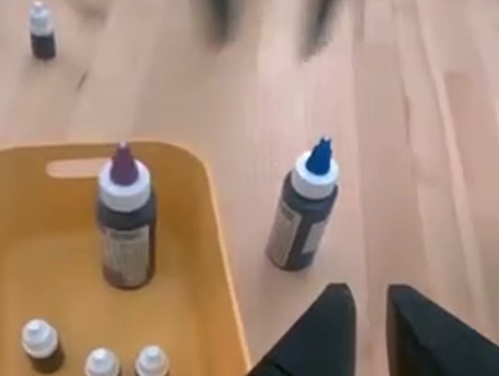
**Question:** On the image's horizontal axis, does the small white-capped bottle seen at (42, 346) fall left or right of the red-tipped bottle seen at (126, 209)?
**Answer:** left

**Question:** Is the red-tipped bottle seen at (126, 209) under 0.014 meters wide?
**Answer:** no

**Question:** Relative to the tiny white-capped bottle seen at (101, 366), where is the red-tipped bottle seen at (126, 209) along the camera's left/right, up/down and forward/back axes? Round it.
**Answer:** right by 0.01 meters, up by 0.08 meters, forward by 0.01 meters

